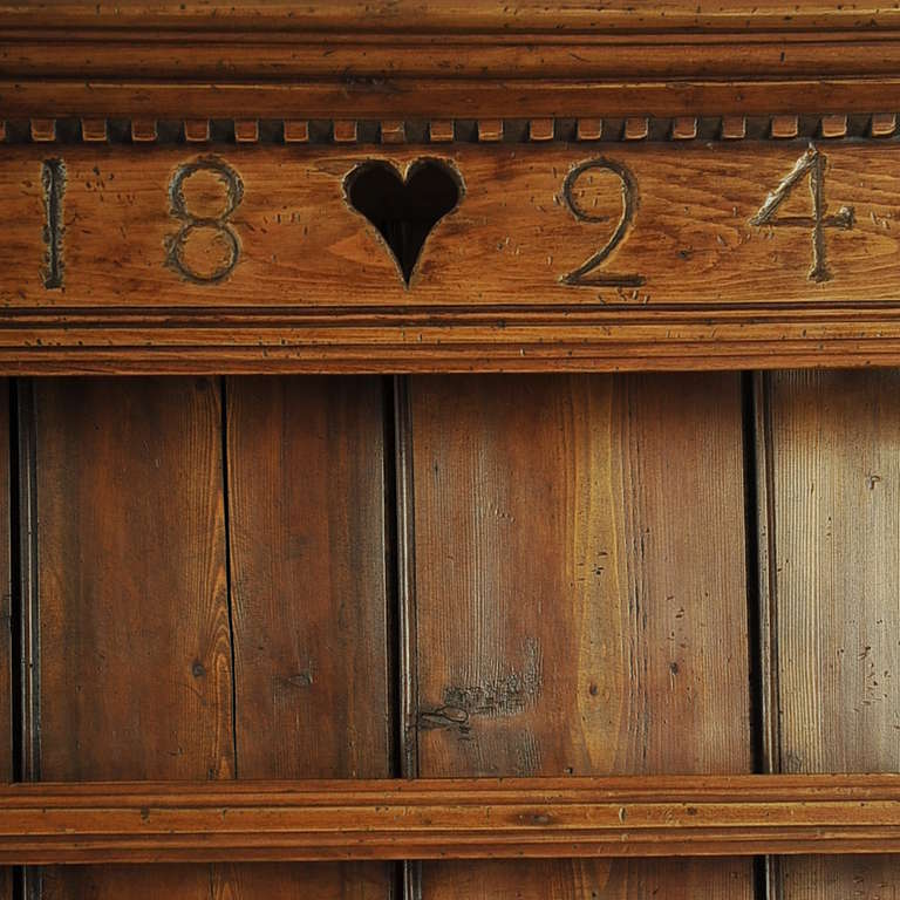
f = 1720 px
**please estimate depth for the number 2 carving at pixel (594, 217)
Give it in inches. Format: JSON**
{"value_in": 38.8}

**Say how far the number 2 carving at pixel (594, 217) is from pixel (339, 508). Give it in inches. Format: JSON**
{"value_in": 9.8}

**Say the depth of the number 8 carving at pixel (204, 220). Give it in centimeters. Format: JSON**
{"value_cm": 98.8}

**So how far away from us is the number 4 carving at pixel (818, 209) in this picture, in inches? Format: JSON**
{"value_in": 38.9}

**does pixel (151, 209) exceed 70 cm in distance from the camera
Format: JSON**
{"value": true}

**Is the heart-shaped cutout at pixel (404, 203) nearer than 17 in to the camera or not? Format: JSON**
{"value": false}

